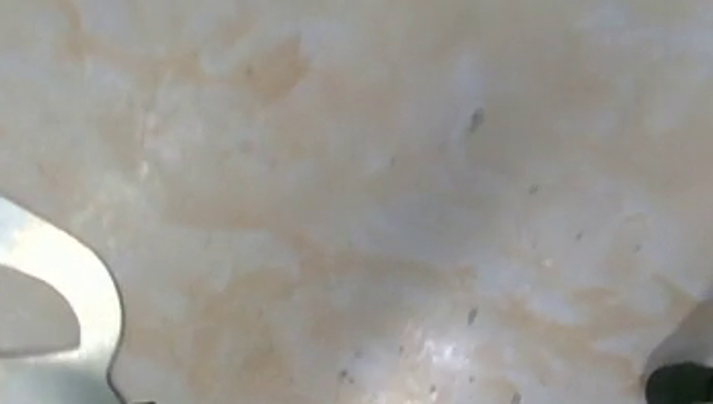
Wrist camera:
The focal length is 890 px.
(1) depth from camera for the point at (559, 279)
Solution: Approx. 25.9cm
(2) At what distance from the camera does the point at (81, 34) appear?
Solution: Approx. 25.3cm
(3) Work out how far the point at (555, 21) is from the camera's viewpoint.
Solution: Approx. 25.2cm
(4) How far does the point at (172, 223) sit from the point at (557, 56)?
Solution: Approx. 11.8cm
(5) Under 10cm from the camera, the point at (209, 161)? (Y/N)
Solution: N
